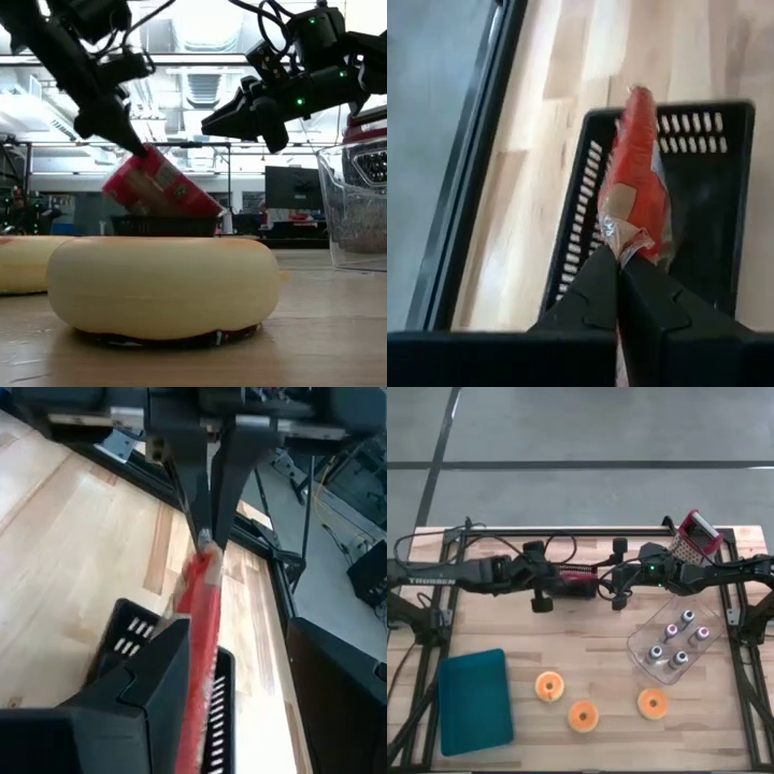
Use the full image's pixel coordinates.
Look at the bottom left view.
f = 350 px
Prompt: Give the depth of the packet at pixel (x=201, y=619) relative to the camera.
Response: Its depth is about 6.6 in.

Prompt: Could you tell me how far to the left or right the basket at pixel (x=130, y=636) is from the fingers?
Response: It comes to 3.2 in left.

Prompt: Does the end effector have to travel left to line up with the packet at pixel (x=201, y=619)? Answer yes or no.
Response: yes

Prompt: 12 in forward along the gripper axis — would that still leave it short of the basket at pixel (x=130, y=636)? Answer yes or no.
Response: no

